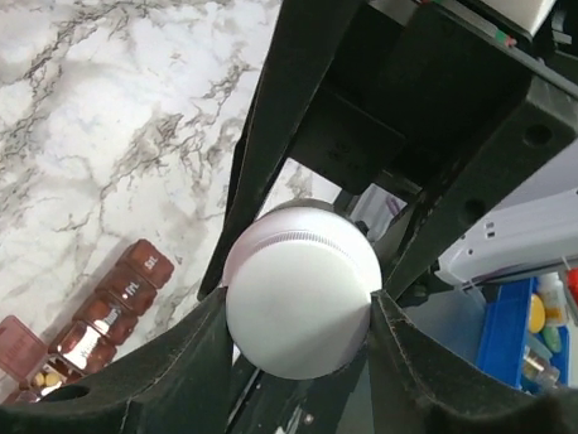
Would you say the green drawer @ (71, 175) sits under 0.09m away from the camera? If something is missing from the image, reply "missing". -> missing
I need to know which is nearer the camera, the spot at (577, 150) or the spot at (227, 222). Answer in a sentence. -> That's the spot at (227, 222).
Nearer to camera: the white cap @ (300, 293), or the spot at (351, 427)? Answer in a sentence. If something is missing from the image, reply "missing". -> The white cap @ (300, 293) is closest.
